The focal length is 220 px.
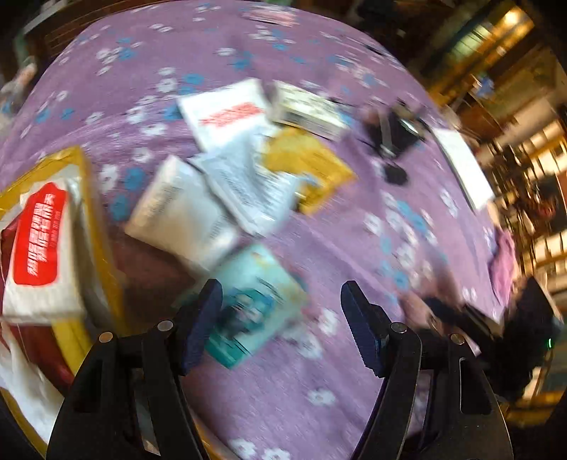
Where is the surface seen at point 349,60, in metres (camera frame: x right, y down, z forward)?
(0.135, -0.337, 0.316)

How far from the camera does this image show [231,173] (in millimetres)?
154

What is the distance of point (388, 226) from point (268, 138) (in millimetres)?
144

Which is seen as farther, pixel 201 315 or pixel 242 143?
pixel 242 143

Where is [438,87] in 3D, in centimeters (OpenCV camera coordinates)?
(147.4, -134.6, 128.7)

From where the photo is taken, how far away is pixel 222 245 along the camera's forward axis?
0.491ft

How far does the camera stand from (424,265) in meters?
0.21

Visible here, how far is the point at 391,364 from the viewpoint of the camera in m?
0.06

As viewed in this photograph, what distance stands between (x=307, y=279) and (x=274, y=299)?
0.04 m

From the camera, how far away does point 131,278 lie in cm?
12.4

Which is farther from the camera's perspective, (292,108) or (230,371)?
(292,108)

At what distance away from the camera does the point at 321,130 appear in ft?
0.62

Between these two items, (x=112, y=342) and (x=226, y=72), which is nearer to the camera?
(x=112, y=342)

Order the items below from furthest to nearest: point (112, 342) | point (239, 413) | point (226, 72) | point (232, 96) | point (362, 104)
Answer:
point (362, 104) > point (226, 72) > point (232, 96) > point (239, 413) > point (112, 342)

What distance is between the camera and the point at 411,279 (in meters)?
0.20

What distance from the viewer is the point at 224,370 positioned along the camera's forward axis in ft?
0.41

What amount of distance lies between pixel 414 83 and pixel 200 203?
0.63 m

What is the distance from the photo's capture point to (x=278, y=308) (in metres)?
0.13

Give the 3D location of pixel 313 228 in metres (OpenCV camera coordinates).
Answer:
(0.026, -0.002, 0.176)

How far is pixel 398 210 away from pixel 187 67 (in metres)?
0.30

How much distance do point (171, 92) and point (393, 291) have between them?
0.30m

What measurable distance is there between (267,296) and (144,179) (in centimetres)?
13.0

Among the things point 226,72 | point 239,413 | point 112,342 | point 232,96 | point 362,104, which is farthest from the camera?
point 362,104
